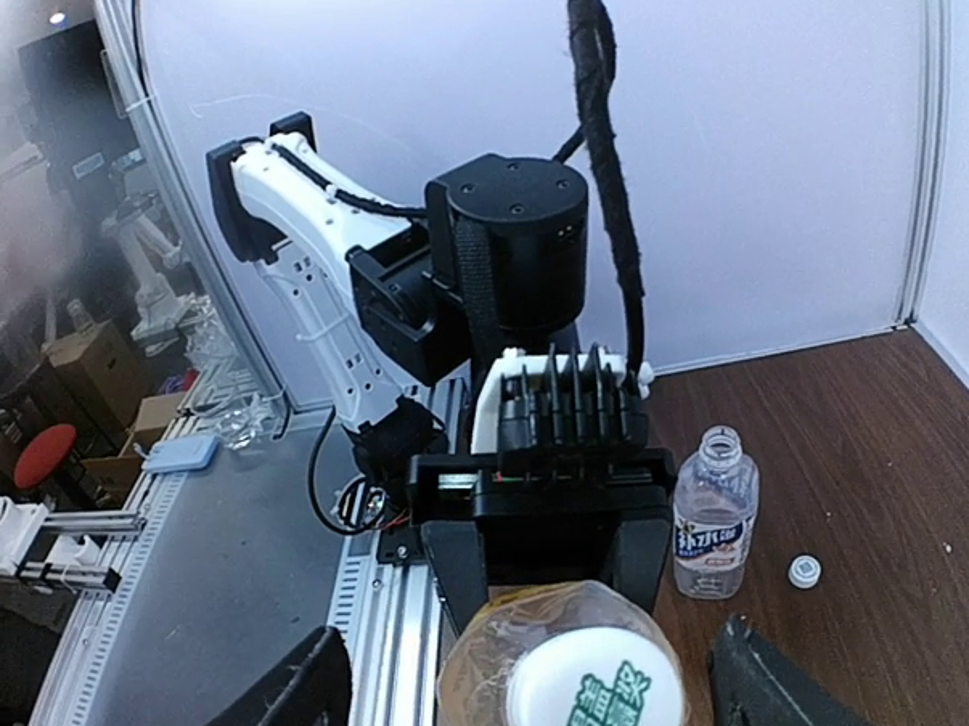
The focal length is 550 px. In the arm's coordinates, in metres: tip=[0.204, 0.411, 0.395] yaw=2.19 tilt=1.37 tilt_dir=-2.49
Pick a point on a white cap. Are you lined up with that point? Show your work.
White cap: at (601, 688)
Spot straight below the gripper: (530, 659)
Offset right in the image ≈ 0.013 m
Offset up in the image ≈ -0.008 m
Image right, in the arm's axes = (cos(yaw), sin(yaw)) = (cos(2.19), sin(2.19)) = (-0.580, 0.814)
Image up, in the arm's axes = (-sin(yaw), cos(yaw)) = (-0.814, -0.580)
Move = offset right × image right + offset up × image up = 0.013 × (-0.580, 0.814) + (-0.008) × (-0.814, -0.580) = (-0.001, 0.015) m
New position = tip + move = (0.204, 0.411) + (-0.001, 0.015) = (0.203, 0.426) m
Distance to move = √((-0.001)² + 0.015²) = 0.015 m
Lined up (within 0.02 m)? 0.015 < 0.02, so yes
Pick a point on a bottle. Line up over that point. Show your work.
Bottle: at (715, 492)
Spot straight below the gripper: (530, 659)
Offset right in the image ≈ 0.102 m
Offset up in the image ≈ 0.209 m
Image right, in the arm's axes = (cos(yaw), sin(yaw)) = (cos(2.19), sin(2.19)) = (-0.580, 0.814)
Image up, in the arm's axes = (-sin(yaw), cos(yaw)) = (-0.814, -0.580)
Move = offset right × image right + offset up × image up = 0.102 × (-0.580, 0.814) + 0.209 × (-0.814, -0.580) = (-0.229, -0.038) m
New position = tip + move = (0.204, 0.411) + (-0.229, -0.038) = (-0.025, 0.373) m
Distance to move = √((-0.229)² + (-0.038)²) = 0.232 m
Lined up before moving (within 0.02 m)? 0.232 ≥ 0.02, so no
